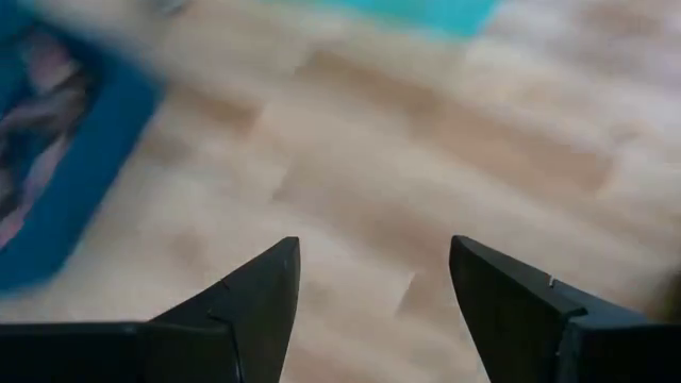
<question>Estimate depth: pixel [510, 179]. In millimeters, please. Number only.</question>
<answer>294</answer>
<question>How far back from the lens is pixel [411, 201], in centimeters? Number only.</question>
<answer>30.4</answer>
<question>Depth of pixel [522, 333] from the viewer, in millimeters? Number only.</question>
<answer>69</answer>
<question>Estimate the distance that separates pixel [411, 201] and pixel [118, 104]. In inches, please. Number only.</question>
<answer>10.8</answer>
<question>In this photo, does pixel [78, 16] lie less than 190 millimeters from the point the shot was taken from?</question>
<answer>No.</answer>
